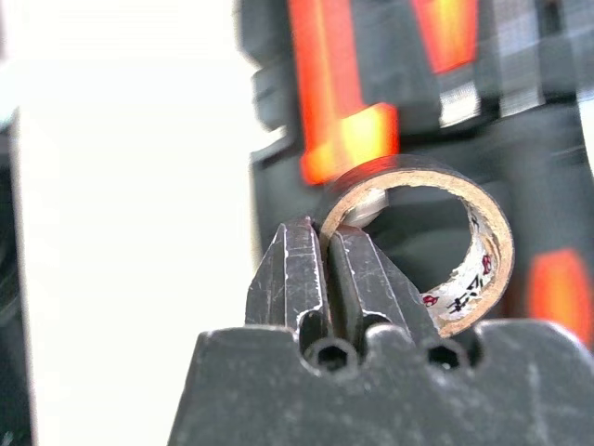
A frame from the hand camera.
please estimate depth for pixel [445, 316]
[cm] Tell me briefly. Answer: I'd say 10.4 centimeters.
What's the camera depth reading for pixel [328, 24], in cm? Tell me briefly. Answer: It's 12.9 centimeters away.
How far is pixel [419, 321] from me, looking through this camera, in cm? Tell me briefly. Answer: Depth: 6.1 centimeters.
